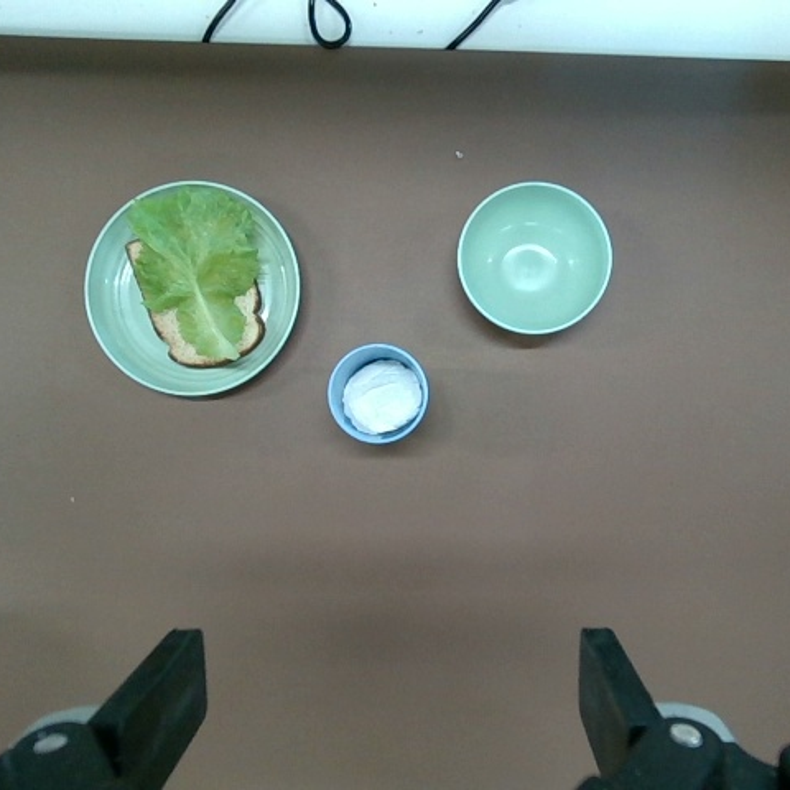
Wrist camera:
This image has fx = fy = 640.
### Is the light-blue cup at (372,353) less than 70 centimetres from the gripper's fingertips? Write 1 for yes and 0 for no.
1

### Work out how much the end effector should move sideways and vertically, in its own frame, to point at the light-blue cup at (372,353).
left 4.2 centimetres; up 7.0 centimetres

